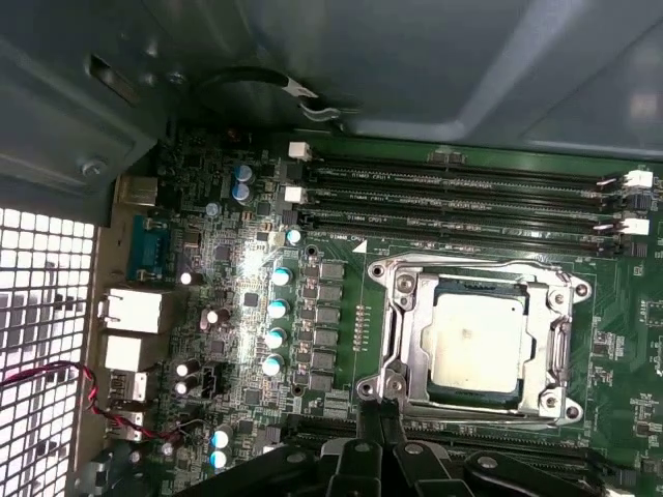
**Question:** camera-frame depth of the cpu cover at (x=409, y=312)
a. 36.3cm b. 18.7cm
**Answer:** b. 18.7cm

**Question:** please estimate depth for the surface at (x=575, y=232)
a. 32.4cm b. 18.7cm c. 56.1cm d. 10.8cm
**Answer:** b. 18.7cm

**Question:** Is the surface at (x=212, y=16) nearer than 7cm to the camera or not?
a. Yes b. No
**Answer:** b. No

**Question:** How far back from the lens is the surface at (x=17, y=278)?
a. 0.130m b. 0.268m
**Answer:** a. 0.130m

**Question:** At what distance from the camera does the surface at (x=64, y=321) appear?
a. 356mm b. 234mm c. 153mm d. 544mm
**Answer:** c. 153mm

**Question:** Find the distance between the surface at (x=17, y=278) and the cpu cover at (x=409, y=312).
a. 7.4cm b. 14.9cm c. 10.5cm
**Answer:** b. 14.9cm

